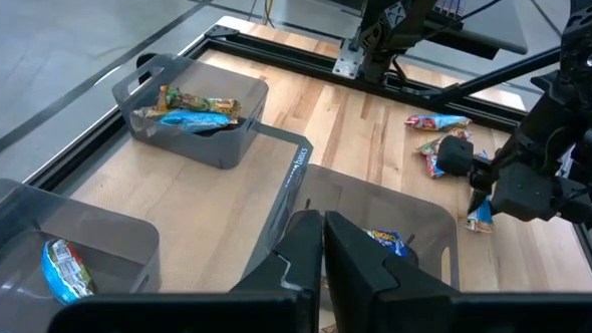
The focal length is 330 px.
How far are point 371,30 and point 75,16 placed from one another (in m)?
2.70

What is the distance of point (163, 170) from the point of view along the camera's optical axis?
0.46 metres

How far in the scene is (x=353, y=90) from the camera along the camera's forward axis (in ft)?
2.23

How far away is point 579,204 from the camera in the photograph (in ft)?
1.27

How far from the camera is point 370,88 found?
679 millimetres

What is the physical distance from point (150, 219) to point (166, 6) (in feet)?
9.48

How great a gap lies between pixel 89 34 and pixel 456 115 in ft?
8.35

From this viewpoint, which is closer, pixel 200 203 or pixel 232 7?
pixel 200 203

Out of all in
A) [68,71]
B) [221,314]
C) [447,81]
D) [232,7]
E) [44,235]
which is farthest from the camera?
[232,7]

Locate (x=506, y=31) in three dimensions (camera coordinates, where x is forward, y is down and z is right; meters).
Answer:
(0.877, -0.365, 0.568)

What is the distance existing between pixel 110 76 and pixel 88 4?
109.2 centimetres

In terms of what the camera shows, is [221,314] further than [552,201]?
No

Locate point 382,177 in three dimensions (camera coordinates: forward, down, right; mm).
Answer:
(517, 17, 137)

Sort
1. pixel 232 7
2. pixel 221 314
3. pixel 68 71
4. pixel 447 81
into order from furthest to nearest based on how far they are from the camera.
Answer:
pixel 232 7 → pixel 68 71 → pixel 447 81 → pixel 221 314

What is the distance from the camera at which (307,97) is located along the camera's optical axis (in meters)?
0.64

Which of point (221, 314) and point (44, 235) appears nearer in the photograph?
point (221, 314)

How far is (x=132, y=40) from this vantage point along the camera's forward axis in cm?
228.9

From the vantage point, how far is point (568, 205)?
0.39 meters

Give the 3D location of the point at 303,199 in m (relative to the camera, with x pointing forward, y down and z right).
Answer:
(0.444, 0.045, 0.010)

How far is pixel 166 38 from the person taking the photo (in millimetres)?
2376

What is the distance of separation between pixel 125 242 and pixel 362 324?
1.122 feet

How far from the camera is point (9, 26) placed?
7.174ft

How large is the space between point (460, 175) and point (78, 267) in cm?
46.6
